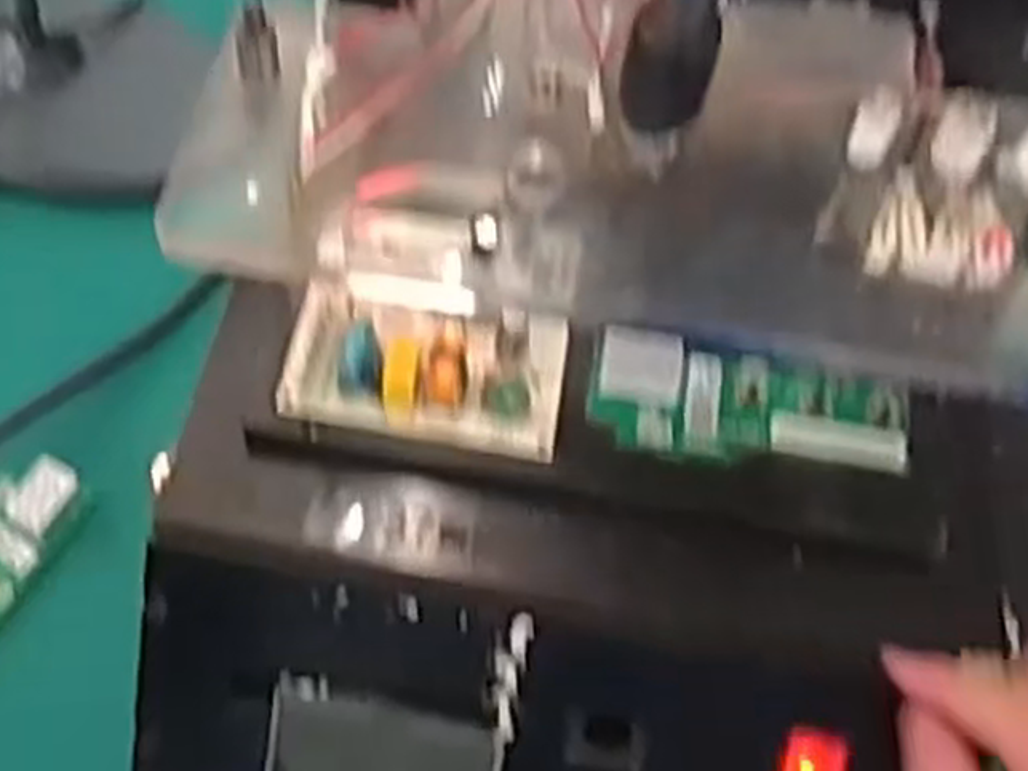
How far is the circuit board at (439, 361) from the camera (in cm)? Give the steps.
Edge pixels: (285, 352), (562, 397)
Real span ~ 9.1 cm
Span in the image = sqrt((562 - 285)**2 + (397 - 352)**2) = 281 px
Focal length ~ 1270 px
Distance from the camera = focal length * real span / span in the image = 1270 * 9.1 / 281 = 41.1 cm
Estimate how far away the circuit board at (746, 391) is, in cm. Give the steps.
Edge pixels: (591, 381), (908, 441)
Real span ~ 10.3 cm
Span in the image = sqrt((908 - 591)**2 + (441 - 381)**2) = 323 px
Distance from the camera = focal length * real span / span in the image = 1270 * 10.3 / 323 = 40.5 cm
